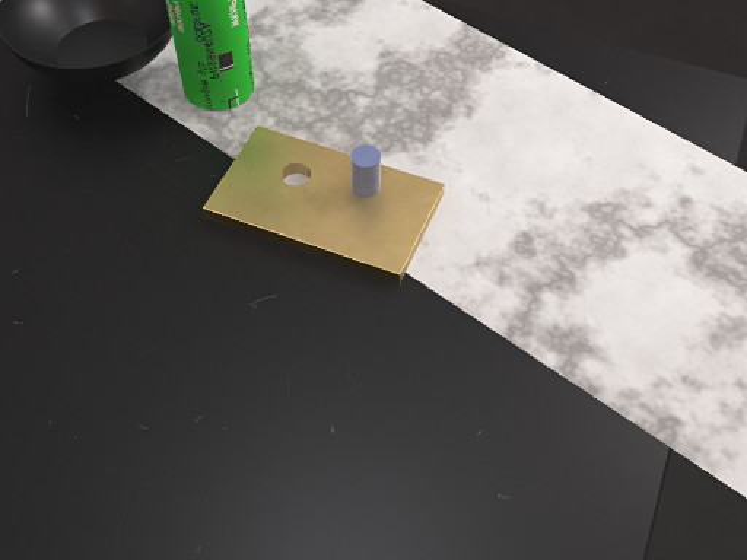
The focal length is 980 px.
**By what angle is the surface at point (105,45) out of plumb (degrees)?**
90

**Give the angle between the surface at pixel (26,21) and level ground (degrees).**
50

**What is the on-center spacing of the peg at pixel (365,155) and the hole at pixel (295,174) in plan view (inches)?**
2

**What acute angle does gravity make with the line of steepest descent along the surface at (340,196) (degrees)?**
90

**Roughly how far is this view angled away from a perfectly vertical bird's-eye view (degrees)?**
36

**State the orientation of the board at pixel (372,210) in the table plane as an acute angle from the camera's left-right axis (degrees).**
23

